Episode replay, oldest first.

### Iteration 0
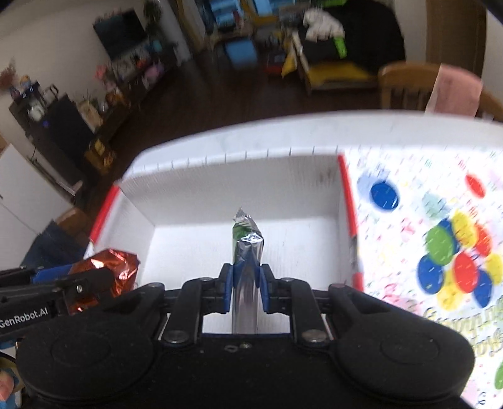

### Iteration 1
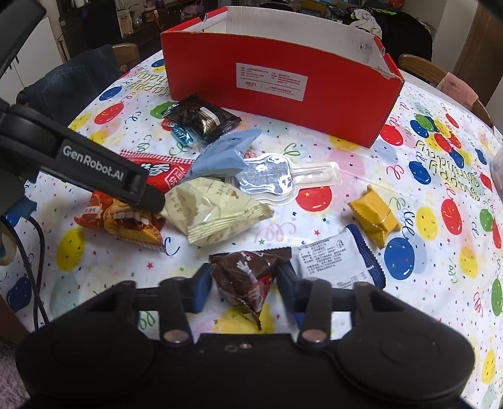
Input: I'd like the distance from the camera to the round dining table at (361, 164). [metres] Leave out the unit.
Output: 0.247
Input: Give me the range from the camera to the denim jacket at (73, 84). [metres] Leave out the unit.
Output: 0.382
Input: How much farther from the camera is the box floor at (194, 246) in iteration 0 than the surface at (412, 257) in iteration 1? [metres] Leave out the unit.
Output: 0.133
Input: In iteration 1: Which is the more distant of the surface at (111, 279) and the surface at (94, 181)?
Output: surface at (111, 279)
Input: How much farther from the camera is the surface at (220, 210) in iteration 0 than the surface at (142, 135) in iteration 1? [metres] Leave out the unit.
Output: 0.049
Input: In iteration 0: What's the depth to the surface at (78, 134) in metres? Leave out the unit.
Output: 1.704
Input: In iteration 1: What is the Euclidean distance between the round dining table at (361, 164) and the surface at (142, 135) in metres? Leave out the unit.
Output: 0.268
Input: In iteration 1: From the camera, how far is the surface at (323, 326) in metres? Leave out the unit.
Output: 0.061
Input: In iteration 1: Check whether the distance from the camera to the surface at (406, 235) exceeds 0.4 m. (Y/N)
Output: N
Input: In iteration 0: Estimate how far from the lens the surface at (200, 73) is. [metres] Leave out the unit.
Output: 2.846
